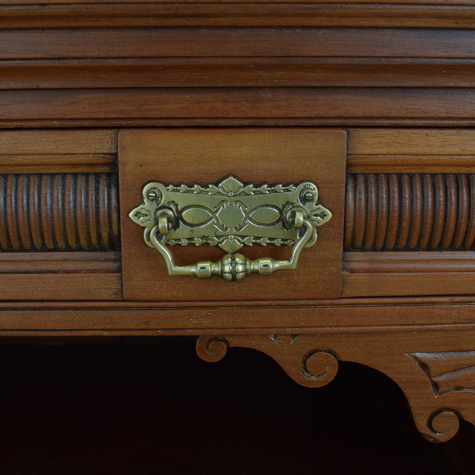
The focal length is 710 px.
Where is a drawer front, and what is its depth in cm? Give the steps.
Location: (249, 167)
Edge pixels: (122, 207), (342, 205)
Span in pixels = sqrt((342 - 122)**2 + (207 - 205)**2) = 220 px
True span ~ 11.5 cm
Depth = focal length * true span / span in pixels = 710 * 11.5 / 220 = 37.1 cm
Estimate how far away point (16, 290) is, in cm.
39.0
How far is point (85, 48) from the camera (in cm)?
35.1
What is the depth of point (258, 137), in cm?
36.7
